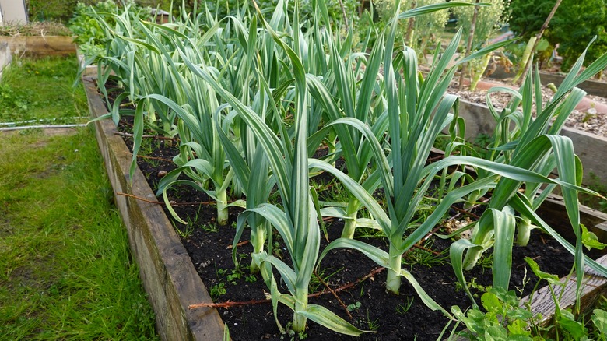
the dry stick at x=310, y=295 length estimate (m): 0.5
